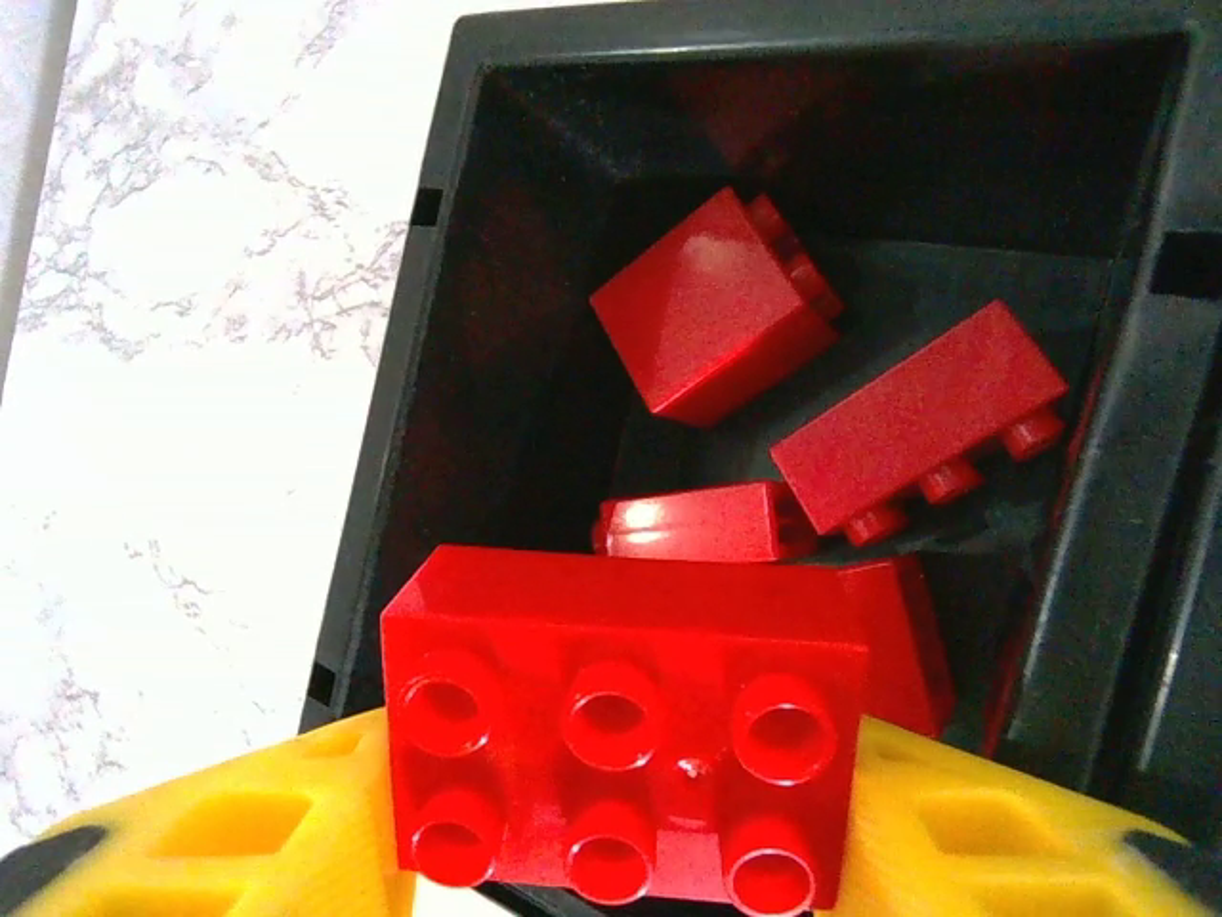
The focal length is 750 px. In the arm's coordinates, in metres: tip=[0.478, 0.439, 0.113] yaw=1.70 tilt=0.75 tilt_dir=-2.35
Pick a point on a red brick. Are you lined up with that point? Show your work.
Red brick: pixel (619, 757)
Going straight down, the gripper lands at: (615, 754)
Gap right in the image: about 0.013 m
Gap up in the image: about 0.005 m
Image right, in the arm's axes = (cos(yaw), sin(yaw)) = (cos(1.70), sin(1.70)) = (-0.129, 0.992)
Image up, in the arm's axes = (-sin(yaw), cos(yaw)) = (-0.992, -0.129)
Move = gap right * image right + gap up * image up = 0.013 * (-0.129, 0.992) + 0.005 * (-0.992, -0.129) = (-0.007, 0.012) m
New position = tip + move = (0.478, 0.439) + (-0.007, 0.012) = (0.471, 0.451) m
Distance to move = sqrt((-0.007)^2 + 0.012^2) = 0.014 m
Lined up (within 0.02 m)? 0.014 < 0.02, so yes
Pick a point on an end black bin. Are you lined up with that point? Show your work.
End black bin: pixel (382, 478)
Going straight down, the gripper lands at: (615, 754)
Gap right in the image: about -0.054 m
Gap up in the image: about 0.038 m
Image right, in the arm's axes = (cos(yaw), sin(yaw)) = (cos(1.70), sin(1.70)) = (-0.129, 0.992)
Image up, in the arm's axes = (-sin(yaw), cos(yaw)) = (-0.992, -0.129)
Move = gap right * image right + gap up * image up = -0.054 * (-0.129, 0.992) + 0.038 * (-0.992, -0.129) = (-0.031, -0.058) m
New position = tip + move = (0.478, 0.439) + (-0.031, -0.058) = (0.447, 0.381) m
Distance to move = sqrt((-0.031)^2 + (-0.058)^2) = 0.066 m
Lined up (within 0.02 m)? 0.066 >= 0.02, so no
